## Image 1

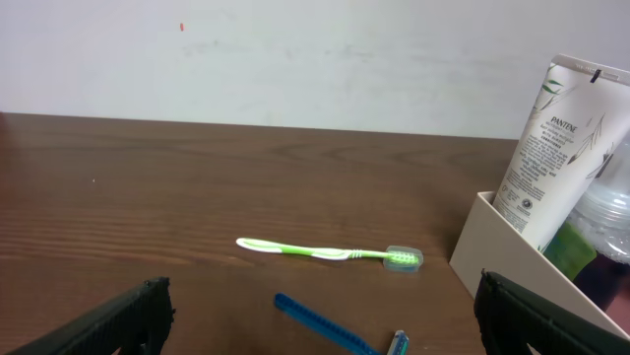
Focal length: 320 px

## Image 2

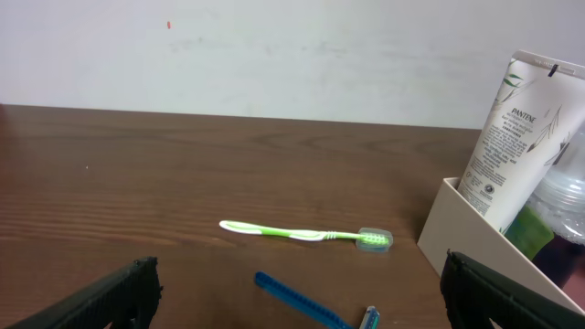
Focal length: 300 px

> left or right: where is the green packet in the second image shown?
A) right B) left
A
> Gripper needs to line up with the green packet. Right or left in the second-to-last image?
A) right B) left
A
